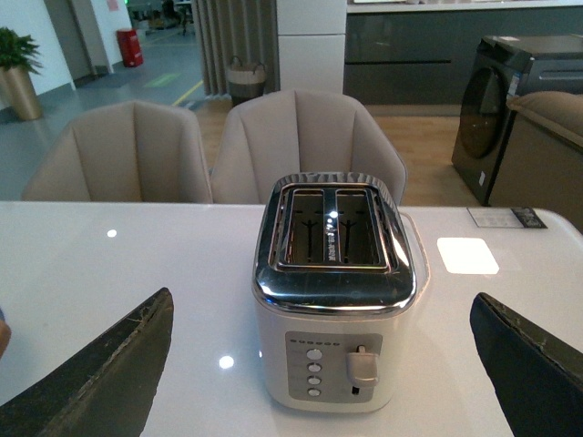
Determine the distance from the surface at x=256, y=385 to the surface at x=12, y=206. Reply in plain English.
Roughly 0.765 m.
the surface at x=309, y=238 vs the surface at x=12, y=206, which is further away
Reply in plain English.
I think the surface at x=12, y=206.
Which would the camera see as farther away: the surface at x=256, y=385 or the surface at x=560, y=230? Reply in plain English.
Probably the surface at x=560, y=230.
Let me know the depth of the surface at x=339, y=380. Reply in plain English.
Depth: 0.342 m.
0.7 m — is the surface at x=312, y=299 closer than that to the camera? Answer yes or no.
yes
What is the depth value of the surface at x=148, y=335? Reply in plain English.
The depth is 0.083 m.
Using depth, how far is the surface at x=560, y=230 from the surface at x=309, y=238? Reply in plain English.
Just about 0.543 m.
